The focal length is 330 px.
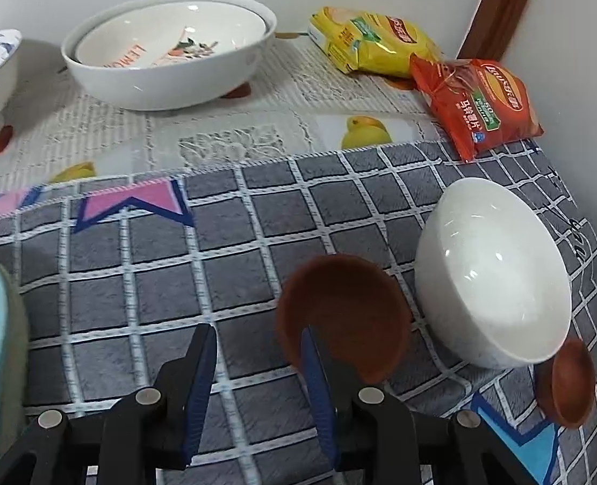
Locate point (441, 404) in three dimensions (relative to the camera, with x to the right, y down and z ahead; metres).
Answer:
(0.084, 0.090, 0.159)

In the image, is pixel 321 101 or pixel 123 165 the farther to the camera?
pixel 321 101

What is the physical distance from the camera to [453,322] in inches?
6.00

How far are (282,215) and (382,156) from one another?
11.1 cm

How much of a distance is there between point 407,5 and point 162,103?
1.396 ft

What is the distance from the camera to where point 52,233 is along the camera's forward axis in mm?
174

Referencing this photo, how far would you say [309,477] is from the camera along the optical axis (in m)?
0.134

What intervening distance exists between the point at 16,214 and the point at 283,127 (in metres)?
0.220

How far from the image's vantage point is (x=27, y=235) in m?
0.169

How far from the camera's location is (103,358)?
14.9 cm

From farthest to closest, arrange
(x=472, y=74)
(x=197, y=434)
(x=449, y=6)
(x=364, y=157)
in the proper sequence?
(x=449, y=6) > (x=472, y=74) > (x=364, y=157) > (x=197, y=434)

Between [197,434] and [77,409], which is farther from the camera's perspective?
[77,409]

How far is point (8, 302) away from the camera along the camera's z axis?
11.7 centimetres

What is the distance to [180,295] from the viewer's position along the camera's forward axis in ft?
0.588

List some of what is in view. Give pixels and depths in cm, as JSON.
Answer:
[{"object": "brown bowl", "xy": [345, 315], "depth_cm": 18.2}]

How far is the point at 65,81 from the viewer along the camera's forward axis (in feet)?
0.886

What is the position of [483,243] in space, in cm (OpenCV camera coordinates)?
(13.3, 0.0, 20.9)

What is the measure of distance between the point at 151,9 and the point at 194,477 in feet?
1.361
